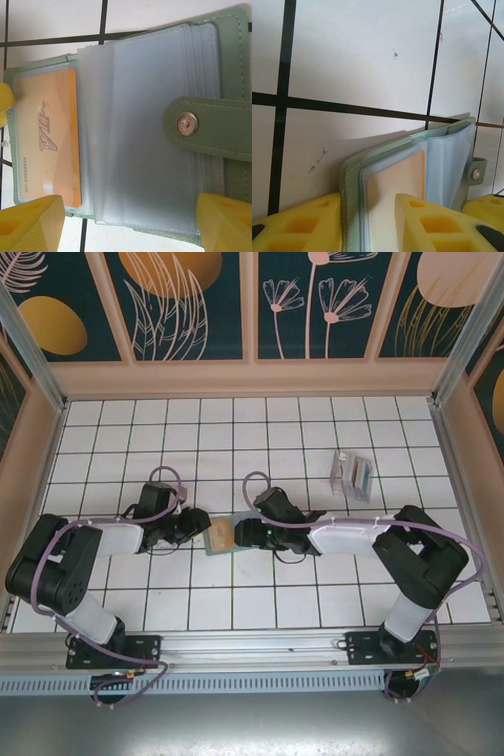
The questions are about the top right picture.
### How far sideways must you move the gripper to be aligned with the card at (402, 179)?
18 mm to the right

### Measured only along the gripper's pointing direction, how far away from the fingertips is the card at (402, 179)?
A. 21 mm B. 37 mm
A

